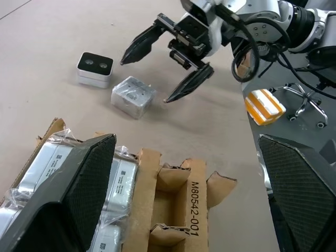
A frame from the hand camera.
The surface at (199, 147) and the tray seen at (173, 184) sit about 81 millimeters from each other.
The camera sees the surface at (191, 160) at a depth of 190 millimeters.
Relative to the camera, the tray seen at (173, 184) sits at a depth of 183 millimeters.
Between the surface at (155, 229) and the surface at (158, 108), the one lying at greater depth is the surface at (158, 108).
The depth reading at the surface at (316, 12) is 292 millimeters.
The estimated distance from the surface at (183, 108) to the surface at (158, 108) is 36 millimeters.
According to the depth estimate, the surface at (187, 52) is 271 millimeters from the camera.
